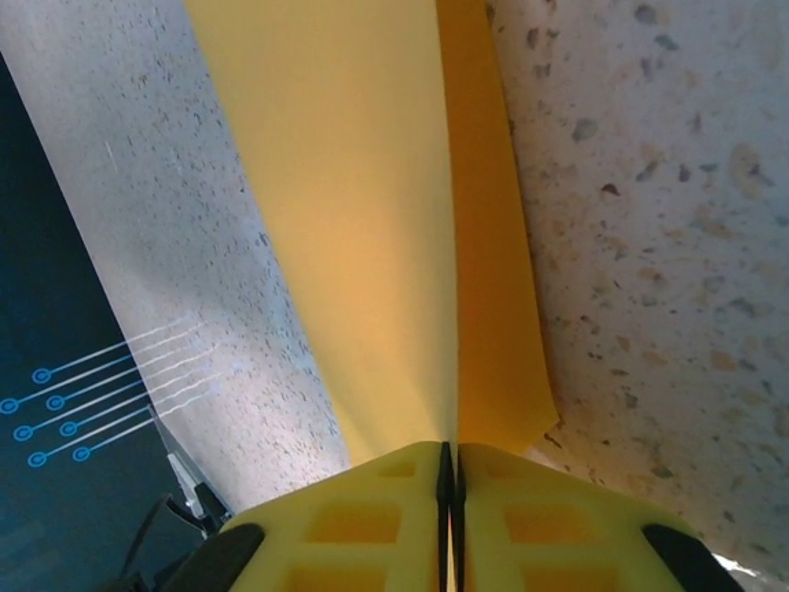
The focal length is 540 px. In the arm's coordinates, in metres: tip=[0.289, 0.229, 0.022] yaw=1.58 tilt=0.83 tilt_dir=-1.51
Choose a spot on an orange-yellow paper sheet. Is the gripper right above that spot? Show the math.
Orange-yellow paper sheet: pixel (347, 41)
Spot straight below the gripper: (510, 422)
Error right in the picture ≈ -0.036 m
Error up in the picture ≈ 0.065 m
Picture right, in the arm's axes = (cos(yaw), sin(yaw)) = (cos(1.58), sin(1.58)) = (-0.009, 1.000)
Picture up, in the arm's axes = (-sin(yaw), cos(yaw)) = (-1.000, -0.009)
Move = error right × picture right + error up × picture up = -0.036 × (-0.009, 1.000) + 0.065 × (-1.000, -0.009) = (-0.065, -0.037) m
Goal = tip + move = (0.289, 0.229) + (-0.065, -0.037) = (0.224, 0.192) m
Distance to move = √((-0.065)² + (-0.037)²) = 0.075 m
Lined up (within 0.02 m)? 0.075 ≥ 0.02, so no
